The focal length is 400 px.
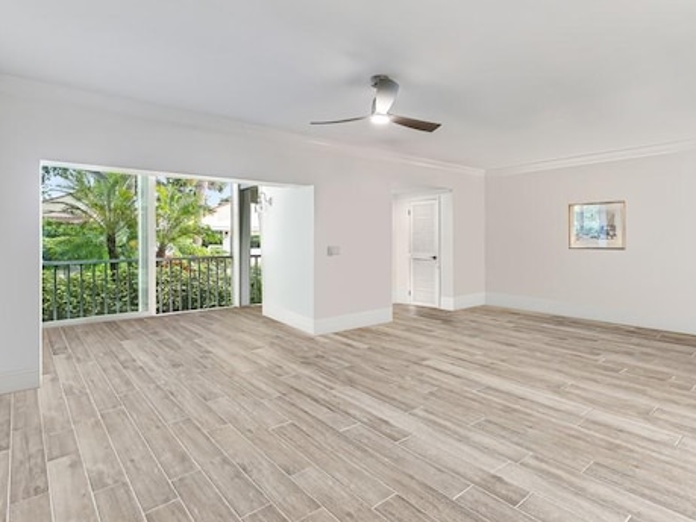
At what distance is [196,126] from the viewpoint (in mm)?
4546

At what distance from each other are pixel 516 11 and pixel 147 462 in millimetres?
3448

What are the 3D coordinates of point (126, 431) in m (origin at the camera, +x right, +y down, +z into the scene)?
(-1.50, 1.17, 3.09)

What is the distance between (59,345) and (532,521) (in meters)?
5.71

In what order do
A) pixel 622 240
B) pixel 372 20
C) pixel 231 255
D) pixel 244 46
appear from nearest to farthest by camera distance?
pixel 372 20
pixel 244 46
pixel 622 240
pixel 231 255

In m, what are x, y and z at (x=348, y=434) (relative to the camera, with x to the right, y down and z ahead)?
(0.03, 1.18, 2.85)

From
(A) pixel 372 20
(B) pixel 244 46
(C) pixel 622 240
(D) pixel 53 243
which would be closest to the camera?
(A) pixel 372 20

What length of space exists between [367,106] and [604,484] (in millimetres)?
3526

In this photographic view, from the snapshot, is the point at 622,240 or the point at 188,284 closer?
the point at 622,240

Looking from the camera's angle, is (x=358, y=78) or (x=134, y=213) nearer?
(x=358, y=78)

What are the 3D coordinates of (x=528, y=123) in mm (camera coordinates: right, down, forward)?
(2077, -1576, 4261)

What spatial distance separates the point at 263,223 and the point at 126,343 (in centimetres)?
257

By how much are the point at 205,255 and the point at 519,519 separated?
700 cm

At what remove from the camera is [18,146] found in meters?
3.82

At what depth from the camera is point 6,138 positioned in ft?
12.4

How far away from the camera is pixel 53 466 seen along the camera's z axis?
270 cm

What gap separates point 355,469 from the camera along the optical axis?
243 centimetres

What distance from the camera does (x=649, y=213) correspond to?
5276 mm

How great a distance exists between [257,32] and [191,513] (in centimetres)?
273

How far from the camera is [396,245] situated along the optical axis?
27.0ft

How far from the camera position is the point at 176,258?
294 inches

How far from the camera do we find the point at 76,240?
6.88 metres

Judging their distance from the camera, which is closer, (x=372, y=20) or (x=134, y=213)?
(x=372, y=20)
